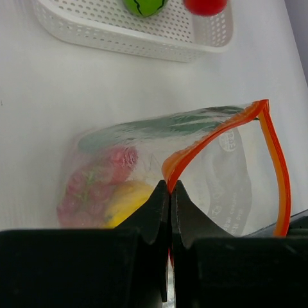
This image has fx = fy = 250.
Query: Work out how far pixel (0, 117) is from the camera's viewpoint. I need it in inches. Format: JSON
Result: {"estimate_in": 12.9}
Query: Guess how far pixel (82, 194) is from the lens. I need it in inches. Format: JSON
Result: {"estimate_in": 12.3}
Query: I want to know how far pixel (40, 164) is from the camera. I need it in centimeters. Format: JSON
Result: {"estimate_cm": 33.7}
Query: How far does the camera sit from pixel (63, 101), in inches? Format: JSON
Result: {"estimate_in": 14.4}
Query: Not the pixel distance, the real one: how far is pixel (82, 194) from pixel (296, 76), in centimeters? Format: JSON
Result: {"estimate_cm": 66.3}
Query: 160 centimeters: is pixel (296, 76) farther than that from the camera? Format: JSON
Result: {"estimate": false}
